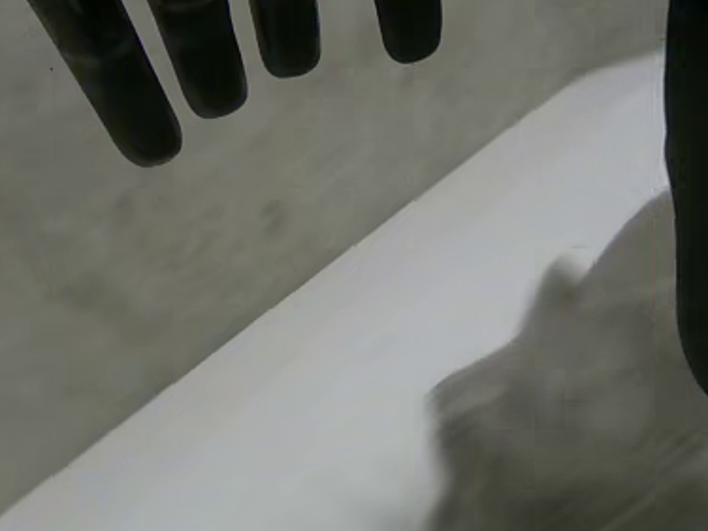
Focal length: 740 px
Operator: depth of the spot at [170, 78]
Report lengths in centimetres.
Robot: 67 centimetres
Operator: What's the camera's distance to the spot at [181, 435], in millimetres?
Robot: 532 millimetres
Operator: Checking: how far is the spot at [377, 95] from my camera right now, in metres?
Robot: 0.78 metres
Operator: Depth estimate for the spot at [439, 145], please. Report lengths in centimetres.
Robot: 81 centimetres
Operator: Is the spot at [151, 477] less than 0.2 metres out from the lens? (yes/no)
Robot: No
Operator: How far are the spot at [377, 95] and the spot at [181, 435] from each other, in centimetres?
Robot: 41 centimetres
